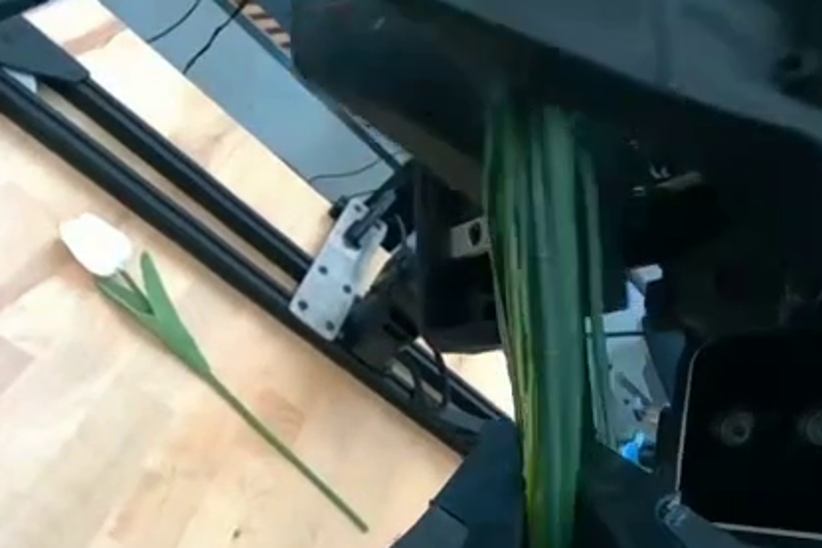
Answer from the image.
**How wide does the white tulip at column 95, row 244 measure, in millimeters? No need to be exact.**
51

**Say the depth of the white tulip at column 95, row 244. (in millimeters) No need to be exact.**
483

